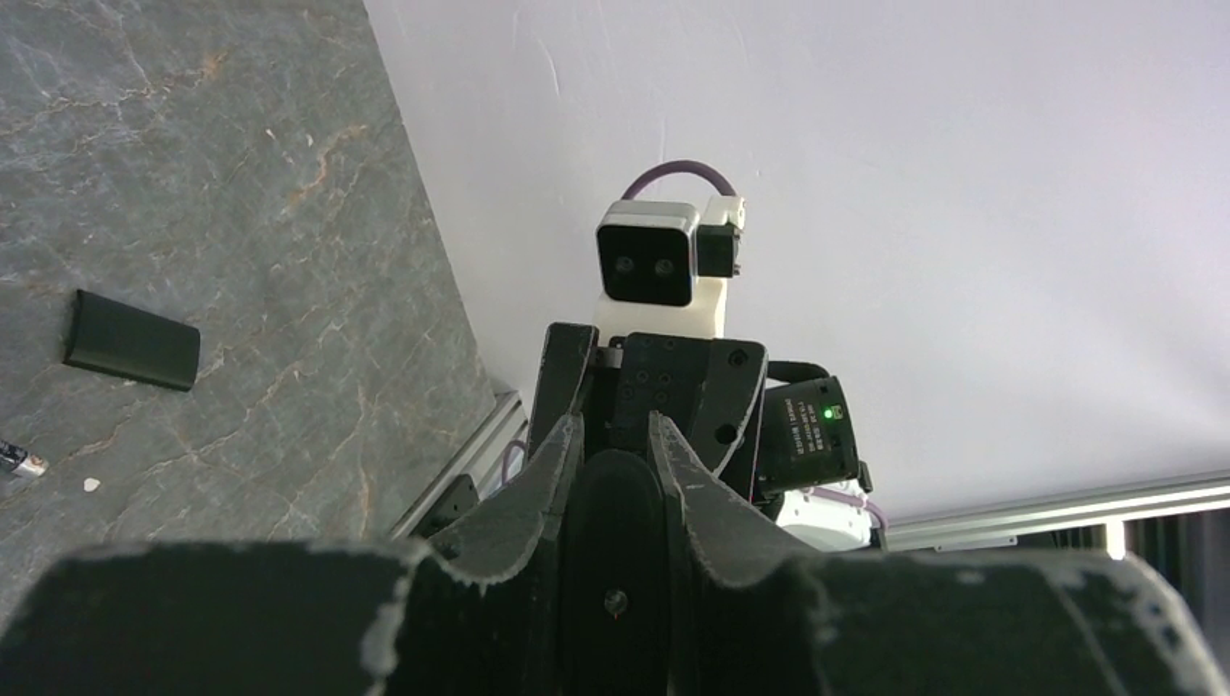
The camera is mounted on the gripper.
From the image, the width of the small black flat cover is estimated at 3.8 centimetres.
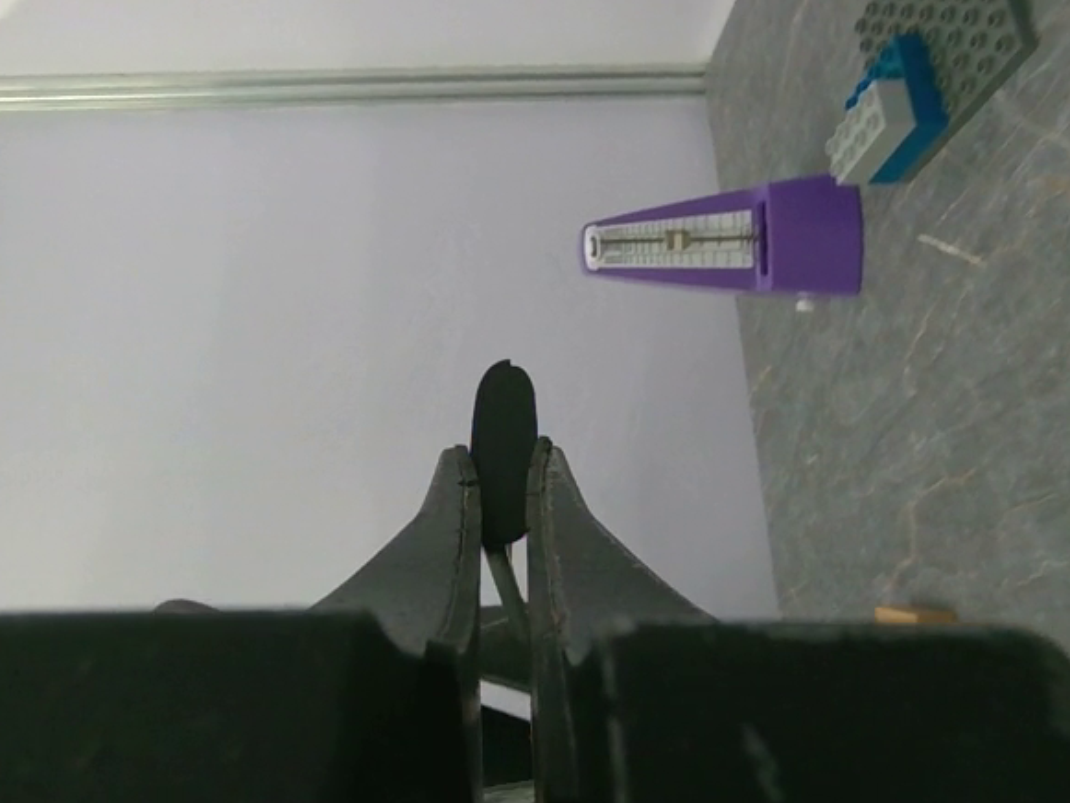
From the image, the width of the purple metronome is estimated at 7.1 centimetres.
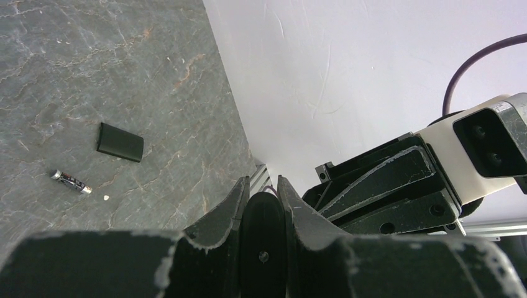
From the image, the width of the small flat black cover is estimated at 3.9 centimetres.
